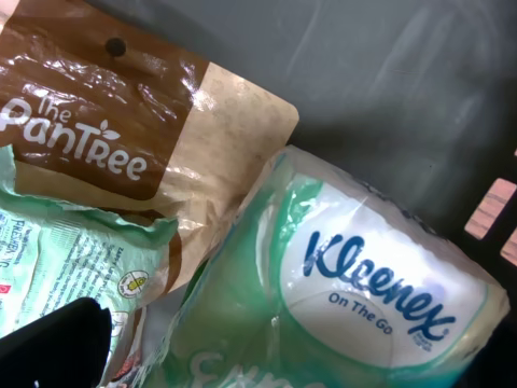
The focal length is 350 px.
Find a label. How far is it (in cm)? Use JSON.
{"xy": [385, 303], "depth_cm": 6.5}
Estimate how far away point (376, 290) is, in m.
0.07
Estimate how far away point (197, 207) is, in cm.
16.1
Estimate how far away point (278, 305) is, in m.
0.07
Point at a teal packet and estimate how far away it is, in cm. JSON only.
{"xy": [38, 252], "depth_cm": 12.4}
